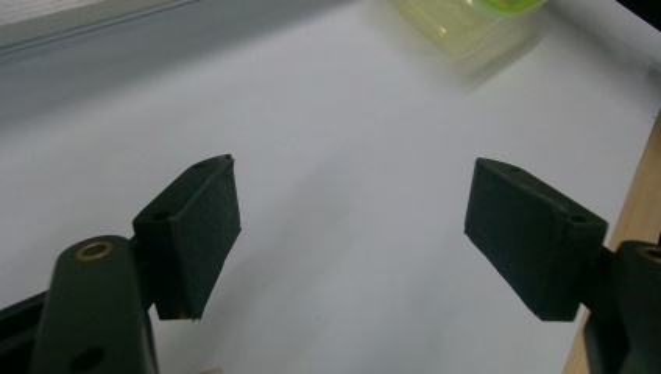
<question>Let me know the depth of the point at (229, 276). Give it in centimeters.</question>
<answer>13.6 centimetres</answer>
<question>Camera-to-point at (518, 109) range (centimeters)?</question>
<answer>25.6 centimetres</answer>
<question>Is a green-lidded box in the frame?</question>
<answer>Yes</answer>
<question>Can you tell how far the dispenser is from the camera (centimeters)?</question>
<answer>No dispenser visible</answer>
